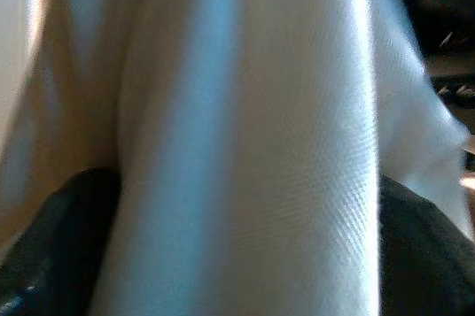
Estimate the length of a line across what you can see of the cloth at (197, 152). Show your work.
True size ≈ 12.9 cm
Endpoints: (3, 152), (459, 152)
Size in pixels = 459 − 3 = 456 px
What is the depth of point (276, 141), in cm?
6.0
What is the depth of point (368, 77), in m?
0.06
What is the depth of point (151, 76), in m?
0.07
